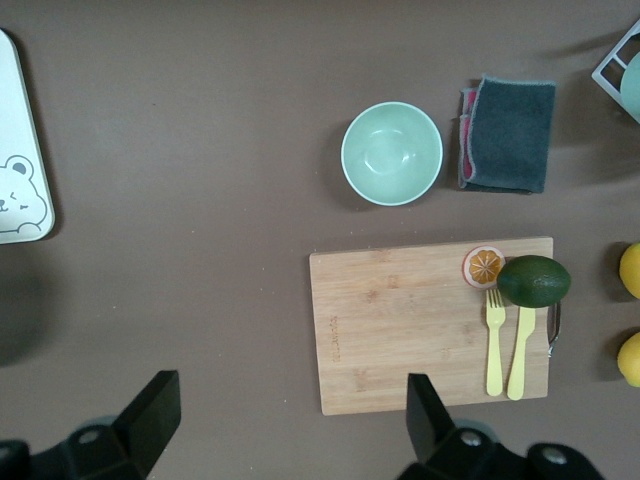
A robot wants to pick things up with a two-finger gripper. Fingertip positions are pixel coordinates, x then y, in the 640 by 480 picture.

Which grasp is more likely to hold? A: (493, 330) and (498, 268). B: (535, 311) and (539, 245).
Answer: B

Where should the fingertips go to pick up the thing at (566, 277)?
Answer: [[528, 311], [531, 247]]

